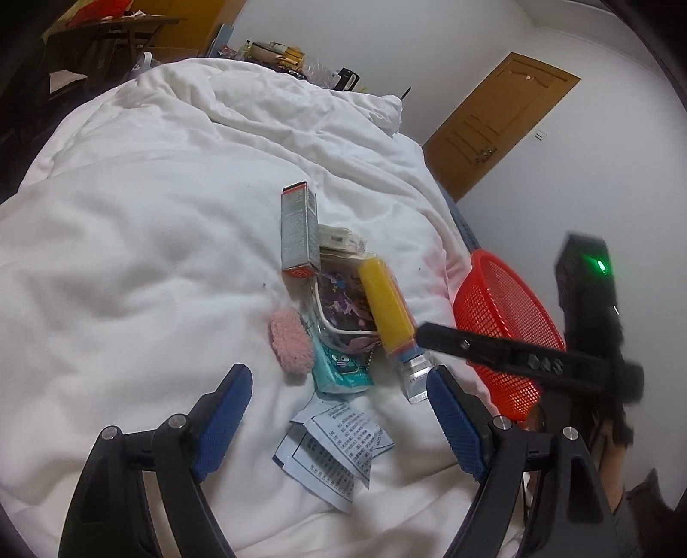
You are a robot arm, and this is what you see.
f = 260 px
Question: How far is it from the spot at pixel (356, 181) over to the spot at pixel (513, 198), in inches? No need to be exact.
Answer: I get 63 inches.

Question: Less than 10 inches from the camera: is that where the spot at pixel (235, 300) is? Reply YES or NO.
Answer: YES

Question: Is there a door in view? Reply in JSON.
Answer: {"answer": "yes"}

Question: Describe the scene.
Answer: A bed with rumpled bedding has a small pile of items on it, including an upright box, a fluffy object, a teal packet and a folded printed sheet. A plastic basket stands to the right, and a closed door is in the wall behind. Two gripper fingers show at the bottom, with a dark device on the right.

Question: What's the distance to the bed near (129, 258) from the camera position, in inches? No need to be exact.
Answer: 4 inches, roughly.

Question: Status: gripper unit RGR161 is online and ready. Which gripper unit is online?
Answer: The gripper unit online is RGR161.

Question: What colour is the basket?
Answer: The basket is red.

